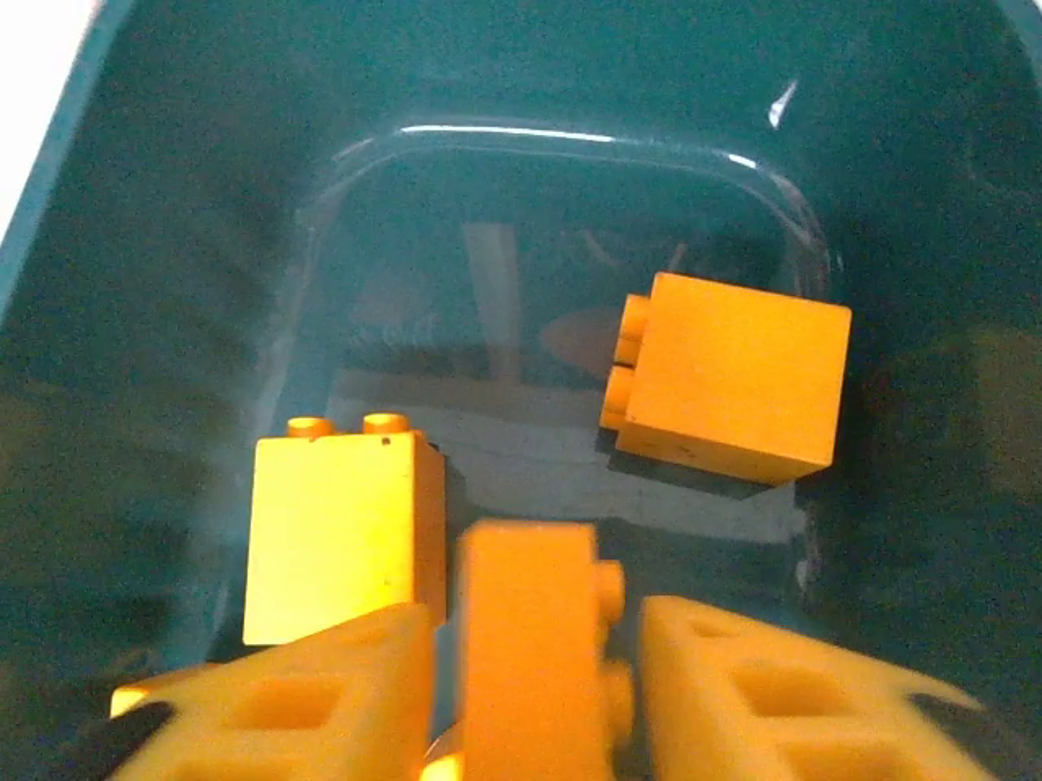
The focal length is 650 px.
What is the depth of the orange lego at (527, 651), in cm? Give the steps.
True size ≈ 1.8 cm
Opposite edges: (462, 651), (604, 652)
Size in the image = √((604 − 462)² + (652 − 651)²) = 142 px
Distance from the camera = focal length × true size / size in the image = 650 × 1.8 / 142 = 8.2 cm
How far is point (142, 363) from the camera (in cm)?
12.8
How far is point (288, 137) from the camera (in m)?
0.15
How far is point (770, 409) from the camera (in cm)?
12.2
